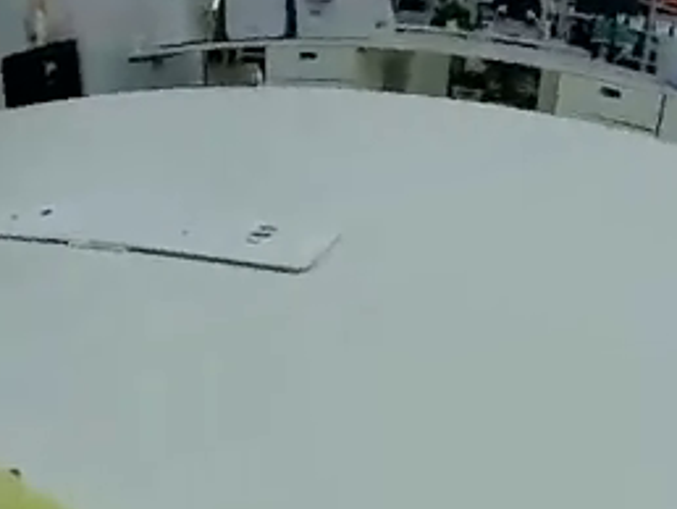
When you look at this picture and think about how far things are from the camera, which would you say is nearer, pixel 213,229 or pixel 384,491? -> Pixel 384,491.
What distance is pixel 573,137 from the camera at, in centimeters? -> 64.7 centimeters.
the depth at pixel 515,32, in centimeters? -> 506.3 centimeters.
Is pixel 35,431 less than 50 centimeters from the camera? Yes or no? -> Yes.
